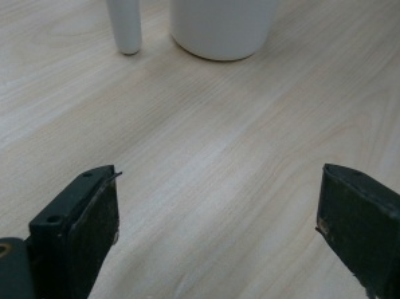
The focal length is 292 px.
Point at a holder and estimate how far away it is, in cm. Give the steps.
Position in the image: (125, 24)
Edge pixels: (113, 28), (139, 25)
Size in pixels = sqrt((139 - 113)^2 + (28 - 25)^2) = 26 px
True size: about 1.6 cm
Depth = focal length * true size / size in pixels = 292 * 1.6 / 26 = 18.0 cm
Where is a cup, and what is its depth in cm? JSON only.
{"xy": [223, 26], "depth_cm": 17.7}
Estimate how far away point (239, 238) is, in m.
0.130
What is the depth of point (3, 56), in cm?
18.5
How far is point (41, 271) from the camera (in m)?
0.062
